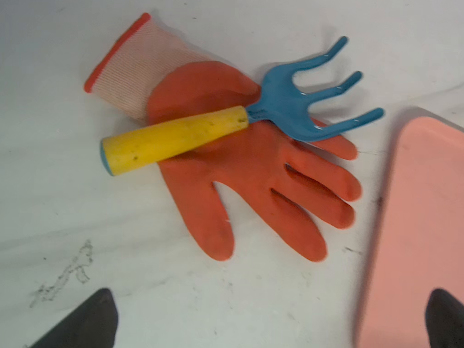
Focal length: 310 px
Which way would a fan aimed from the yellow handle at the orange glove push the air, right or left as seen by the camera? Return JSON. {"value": "right"}
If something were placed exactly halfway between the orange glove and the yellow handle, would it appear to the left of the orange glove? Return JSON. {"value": "yes"}
